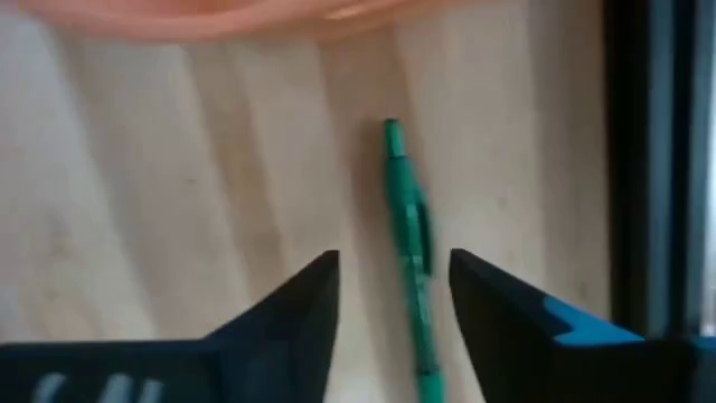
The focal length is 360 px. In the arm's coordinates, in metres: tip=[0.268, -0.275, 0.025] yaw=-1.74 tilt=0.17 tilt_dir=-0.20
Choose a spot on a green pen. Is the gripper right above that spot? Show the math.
Green pen: at (408, 258)
Spot straight below the gripper: (392, 235)
Error right in the image ≈ 0.007 m
Error up in the image ≈ -0.009 m
Image right, in the arm's axes = (cos(yaw), sin(yaw)) = (cos(-1.74), sin(-1.74)) = (-0.168, -0.986)
Image up, in the arm's axes = (-sin(yaw), cos(yaw)) = (0.986, -0.168)
Move = error right · image right + error up · image up = 0.007 · (-0.168, -0.986) + (-0.009) · (0.986, -0.168) = (-0.010, -0.005) m
Target = tip + move = (0.268, -0.275) + (-0.010, -0.005) = (0.258, -0.280) m
Length of the move = √((-0.010)² + (-0.005)²) = 0.011 m
Lined up (within 0.02 m)? 0.011 < 0.02, so yes
